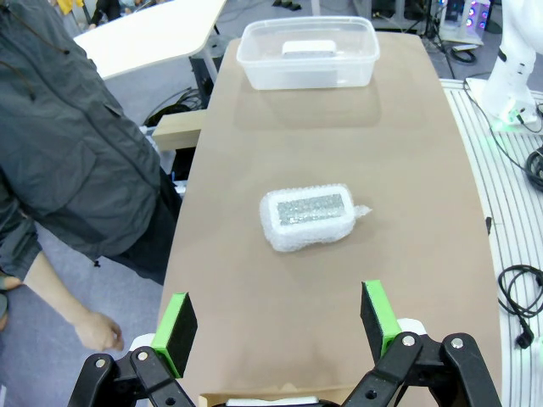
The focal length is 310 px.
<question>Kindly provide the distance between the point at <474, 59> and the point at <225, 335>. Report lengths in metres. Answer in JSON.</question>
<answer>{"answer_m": 2.723}</answer>
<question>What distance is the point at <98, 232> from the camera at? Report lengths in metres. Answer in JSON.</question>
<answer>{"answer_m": 0.608}</answer>
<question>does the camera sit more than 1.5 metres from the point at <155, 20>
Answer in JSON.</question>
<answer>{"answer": false}</answer>
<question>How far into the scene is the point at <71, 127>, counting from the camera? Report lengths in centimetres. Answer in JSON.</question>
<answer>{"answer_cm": 48.2}</answer>
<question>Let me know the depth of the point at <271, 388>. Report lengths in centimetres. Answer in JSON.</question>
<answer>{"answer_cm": 42.2}</answer>
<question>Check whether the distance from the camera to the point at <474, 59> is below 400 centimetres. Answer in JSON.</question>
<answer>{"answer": true}</answer>
